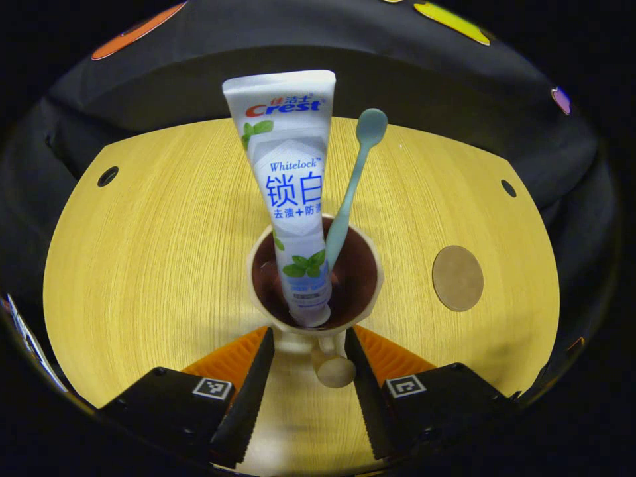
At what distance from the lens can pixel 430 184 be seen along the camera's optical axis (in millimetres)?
287

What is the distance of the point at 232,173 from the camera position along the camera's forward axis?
0.865 feet

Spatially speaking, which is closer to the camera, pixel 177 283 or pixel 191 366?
pixel 191 366

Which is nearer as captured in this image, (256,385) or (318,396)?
(256,385)

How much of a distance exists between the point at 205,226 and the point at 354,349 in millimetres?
211

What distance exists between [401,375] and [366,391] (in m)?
0.023

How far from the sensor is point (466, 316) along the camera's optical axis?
197 mm

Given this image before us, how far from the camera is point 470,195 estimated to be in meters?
0.293

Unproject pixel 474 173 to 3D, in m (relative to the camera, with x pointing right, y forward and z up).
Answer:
(0.320, 0.328, 0.153)

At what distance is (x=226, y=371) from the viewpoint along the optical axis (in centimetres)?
8.0

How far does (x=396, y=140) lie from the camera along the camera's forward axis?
0.327m

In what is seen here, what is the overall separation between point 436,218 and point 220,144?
0.355 m

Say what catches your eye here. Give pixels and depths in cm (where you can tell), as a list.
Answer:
- coaster (458, 277): 21.9 cm
- cup (354, 285)

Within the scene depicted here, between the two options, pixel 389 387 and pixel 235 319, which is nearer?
pixel 389 387

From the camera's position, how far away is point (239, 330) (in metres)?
0.177

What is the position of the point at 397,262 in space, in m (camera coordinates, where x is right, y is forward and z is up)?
(0.088, 0.221, -0.029)

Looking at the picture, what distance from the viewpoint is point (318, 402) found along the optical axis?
150 millimetres

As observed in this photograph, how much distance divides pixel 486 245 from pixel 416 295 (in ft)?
0.539
